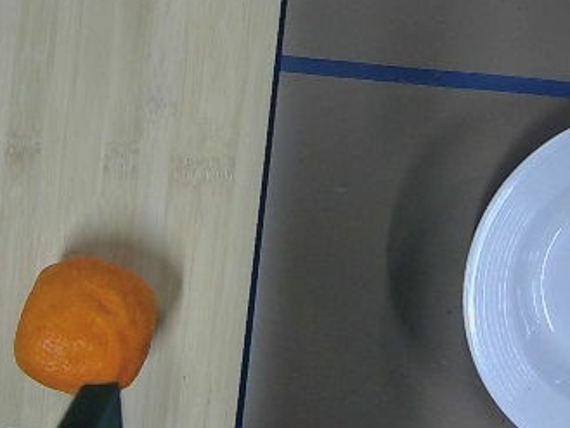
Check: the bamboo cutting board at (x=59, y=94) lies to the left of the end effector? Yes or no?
yes
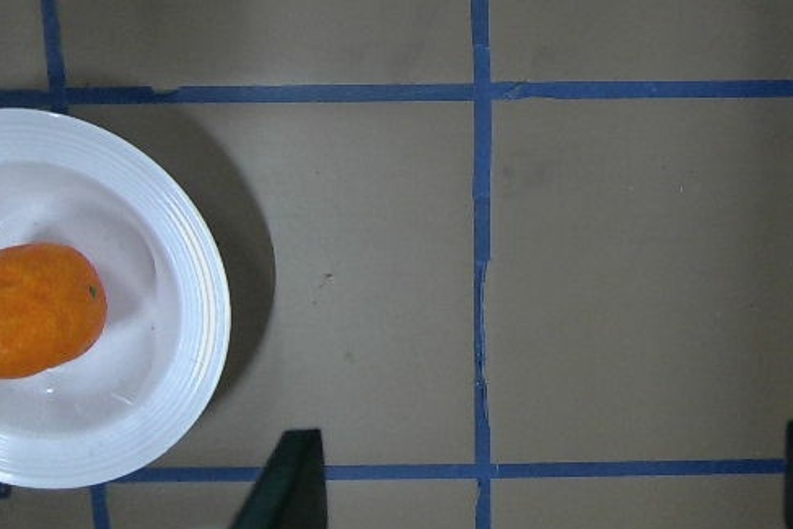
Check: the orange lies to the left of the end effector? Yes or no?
yes
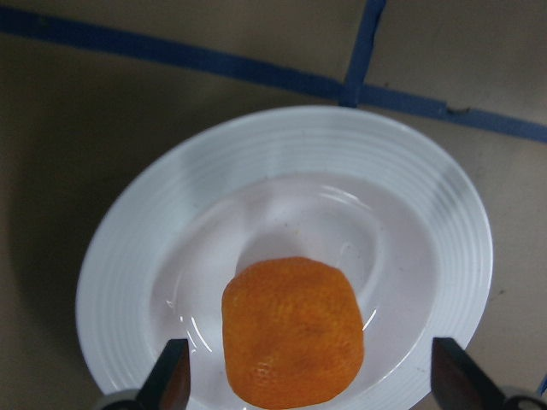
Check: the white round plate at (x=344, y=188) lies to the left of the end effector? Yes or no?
no
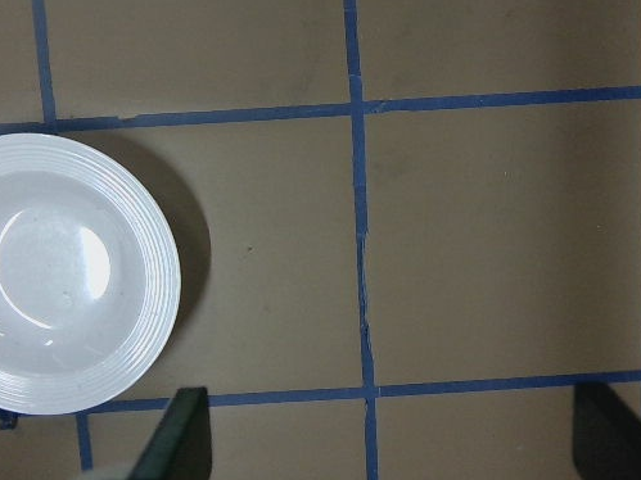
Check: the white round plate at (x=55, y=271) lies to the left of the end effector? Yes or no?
yes
